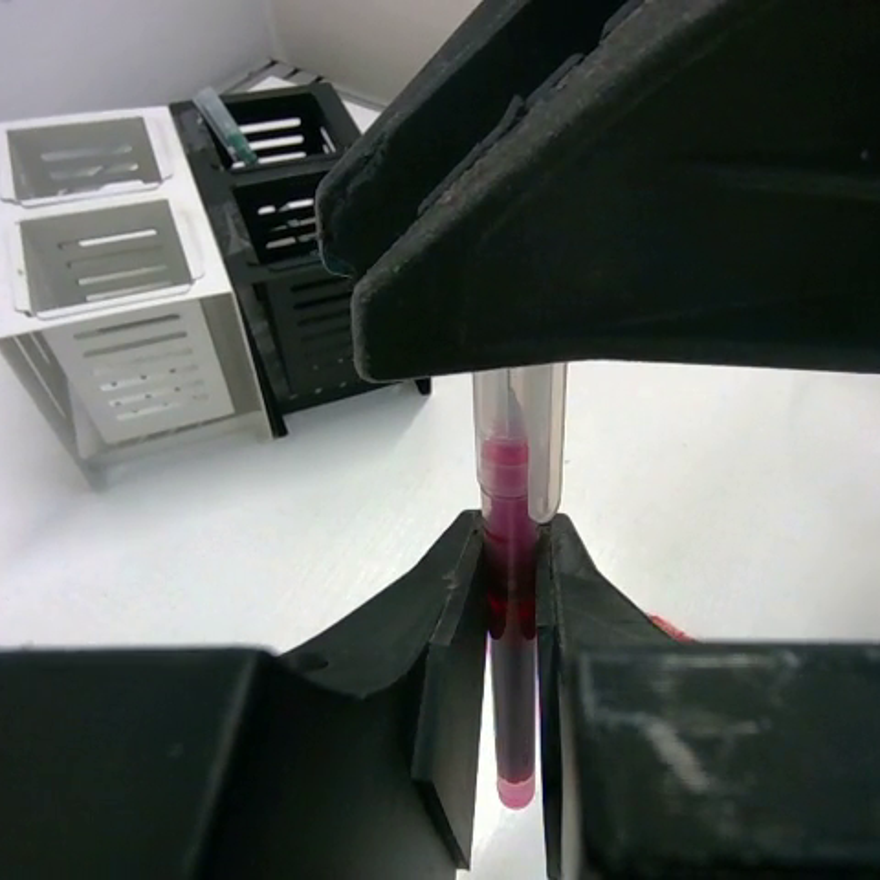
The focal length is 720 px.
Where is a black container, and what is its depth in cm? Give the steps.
Pixel: (301, 129)
Edge pixels: (256, 94), (352, 394)
Span in pixels = √((352 - 256)² + (394 - 94)²) = 315 px
Actual span ≈ 21.0 cm
Depth = focal length · actual span / span in pixels = 720 · 21.0 / 315 = 48.0 cm
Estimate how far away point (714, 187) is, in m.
0.073
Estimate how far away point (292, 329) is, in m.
0.411
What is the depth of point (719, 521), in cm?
46.6
